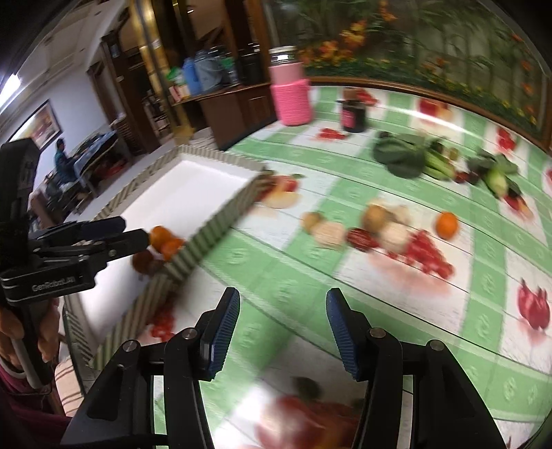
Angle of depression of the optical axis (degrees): 45
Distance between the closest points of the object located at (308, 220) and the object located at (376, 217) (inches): 1.5
